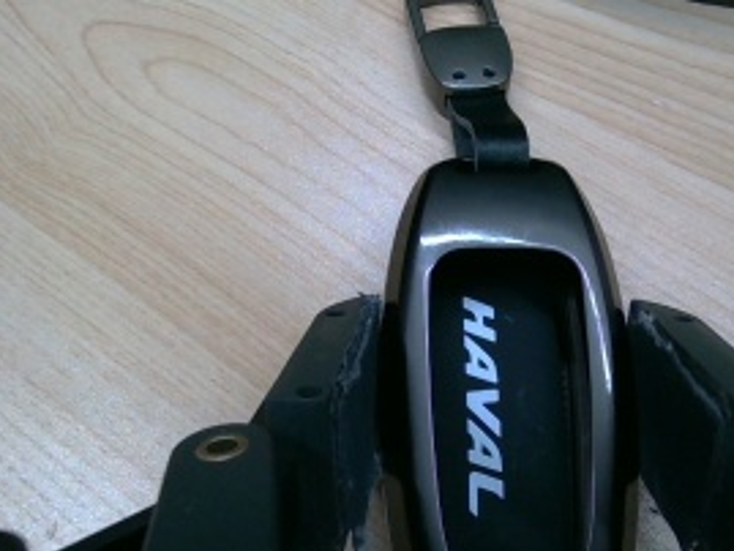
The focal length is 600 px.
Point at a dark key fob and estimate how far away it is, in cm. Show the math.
Pixel: (508, 454)
Opposite edges: (384, 410), (618, 403)
Apparent size = √((618 − 384)² + (410 − 403)²) = 234 px
True size ≈ 3.3 cm
Depth = focal length × true size / apparent size = 600 × 3.3 / 234 = 8.5 cm
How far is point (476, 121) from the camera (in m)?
0.103
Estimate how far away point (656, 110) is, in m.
0.139
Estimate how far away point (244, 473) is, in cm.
6.1
